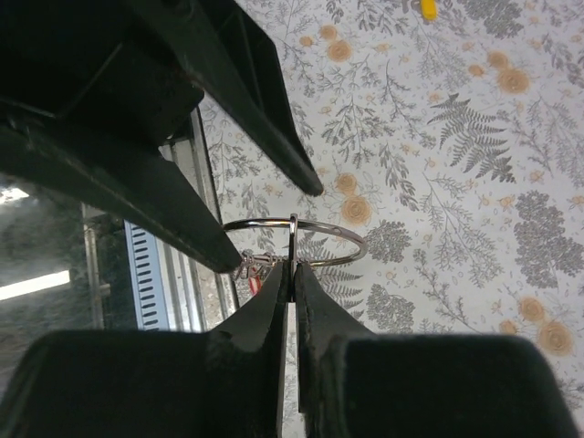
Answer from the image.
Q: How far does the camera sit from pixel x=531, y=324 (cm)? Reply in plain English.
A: Pixel x=531, y=324 has a depth from the camera of 43.7 cm.
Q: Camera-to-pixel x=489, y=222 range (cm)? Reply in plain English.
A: From the lens, pixel x=489, y=222 is about 47.3 cm away.
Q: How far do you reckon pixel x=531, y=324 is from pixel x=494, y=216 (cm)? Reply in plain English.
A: The distance separating pixel x=531, y=324 and pixel x=494, y=216 is roughly 14.2 cm.
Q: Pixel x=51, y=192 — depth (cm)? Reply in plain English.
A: Pixel x=51, y=192 sits 51.9 cm from the camera.
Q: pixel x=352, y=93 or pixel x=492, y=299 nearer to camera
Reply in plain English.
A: From the camera's viewpoint, the closer of pixel x=352, y=93 and pixel x=492, y=299 is pixel x=492, y=299.
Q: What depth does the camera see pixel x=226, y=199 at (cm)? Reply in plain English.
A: The z-distance from the camera to pixel x=226, y=199 is 50.2 cm.
